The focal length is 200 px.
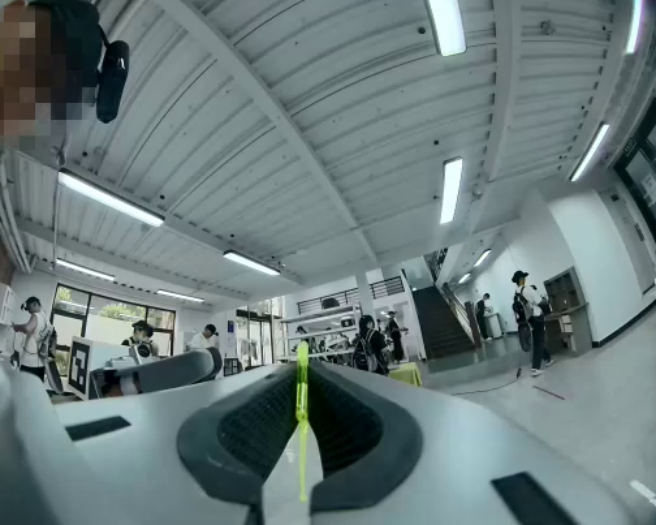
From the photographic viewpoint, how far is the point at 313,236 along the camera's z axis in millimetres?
3387

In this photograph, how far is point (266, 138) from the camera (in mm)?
1669

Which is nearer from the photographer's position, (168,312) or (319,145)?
(319,145)

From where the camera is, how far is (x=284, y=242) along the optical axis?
342.6cm

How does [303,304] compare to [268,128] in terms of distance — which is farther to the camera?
[303,304]

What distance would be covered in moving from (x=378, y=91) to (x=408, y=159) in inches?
36.96

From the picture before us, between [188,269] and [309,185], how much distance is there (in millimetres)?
3226

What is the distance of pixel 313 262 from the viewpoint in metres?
4.374

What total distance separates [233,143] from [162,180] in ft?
3.317

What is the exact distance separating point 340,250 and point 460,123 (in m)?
2.942

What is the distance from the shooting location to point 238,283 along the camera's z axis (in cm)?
472.3

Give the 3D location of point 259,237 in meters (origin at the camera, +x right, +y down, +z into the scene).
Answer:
(-1.134, -0.418, 3.137)

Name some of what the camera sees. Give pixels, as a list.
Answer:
- rod [302, 433]

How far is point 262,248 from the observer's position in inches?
135.79

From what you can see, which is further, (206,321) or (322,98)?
(206,321)

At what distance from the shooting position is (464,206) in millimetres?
3152

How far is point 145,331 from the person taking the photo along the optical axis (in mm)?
1588

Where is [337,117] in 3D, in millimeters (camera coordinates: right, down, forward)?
(120, -1353, 1620)
